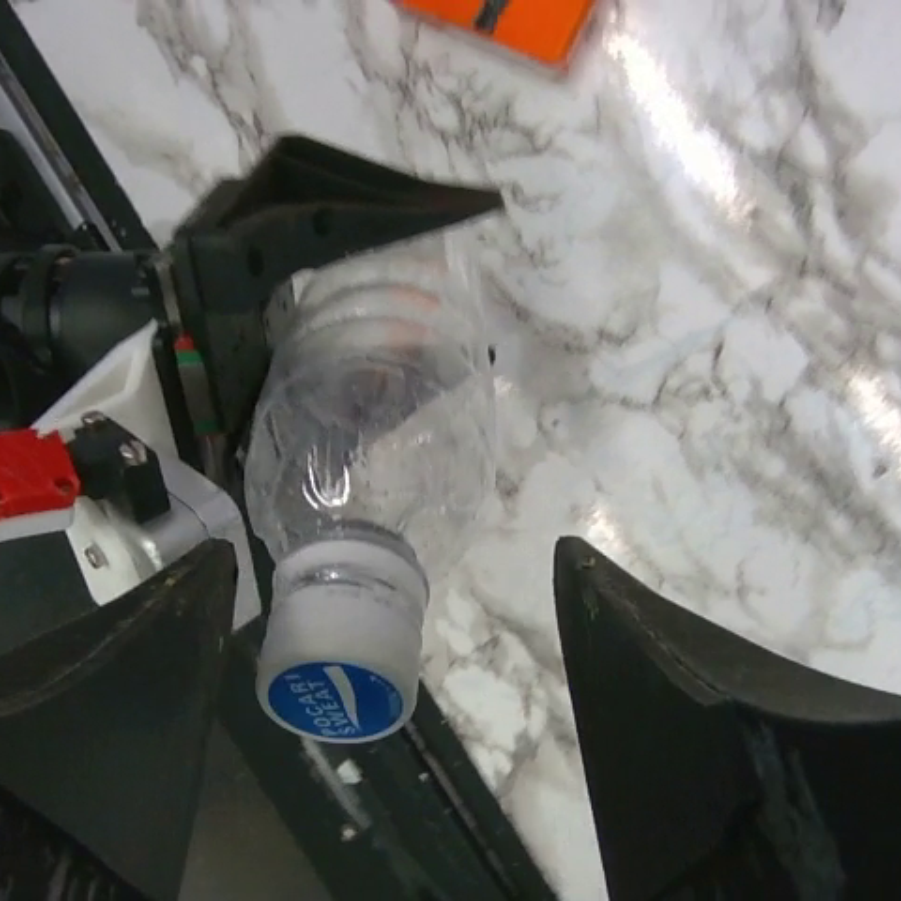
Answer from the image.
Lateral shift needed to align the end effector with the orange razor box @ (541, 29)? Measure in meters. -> Probably 0.062m to the right.
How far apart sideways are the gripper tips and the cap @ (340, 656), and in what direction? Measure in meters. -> About 0.008m to the left, I think.
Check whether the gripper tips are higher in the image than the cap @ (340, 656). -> Yes.
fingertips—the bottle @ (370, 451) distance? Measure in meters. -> I estimate 0.026m.
